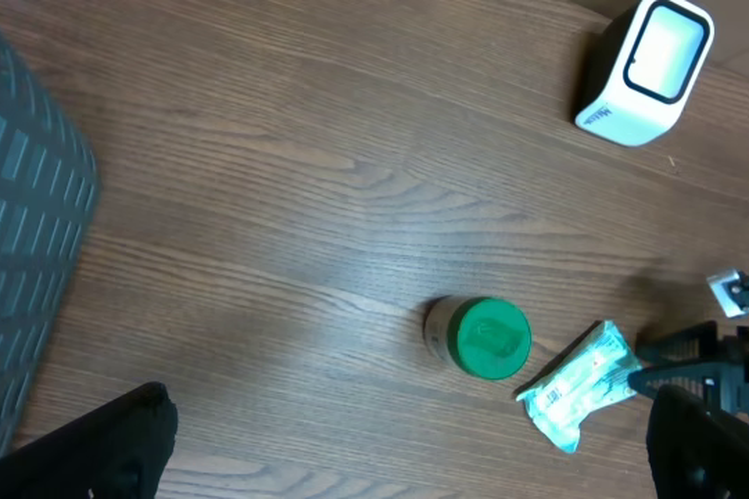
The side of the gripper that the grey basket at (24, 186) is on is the left.
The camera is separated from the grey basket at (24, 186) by 0.236 meters.
